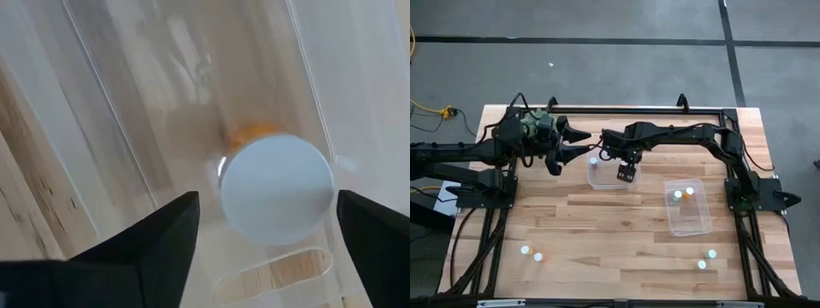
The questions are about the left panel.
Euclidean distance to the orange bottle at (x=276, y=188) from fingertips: 0.017 meters
